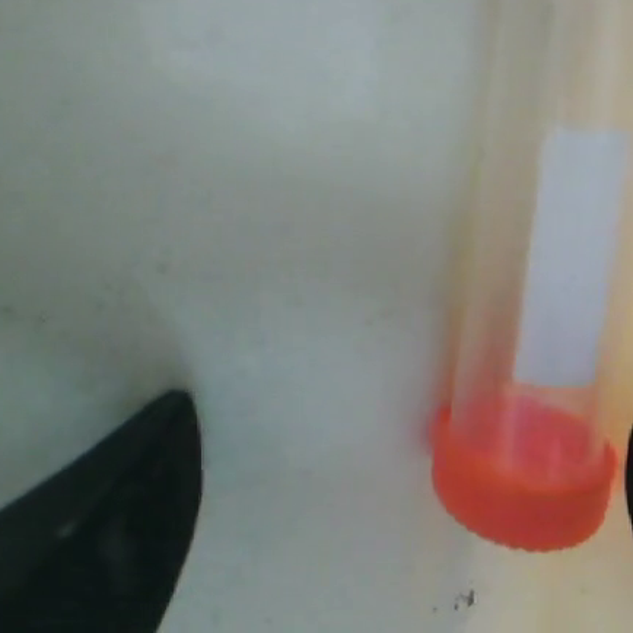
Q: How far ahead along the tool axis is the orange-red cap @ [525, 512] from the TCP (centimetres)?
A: 0.6 cm
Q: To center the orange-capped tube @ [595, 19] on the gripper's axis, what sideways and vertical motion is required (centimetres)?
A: 3.0 cm to the right, 6.6 cm up
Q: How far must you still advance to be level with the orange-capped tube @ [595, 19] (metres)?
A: 0.025 m
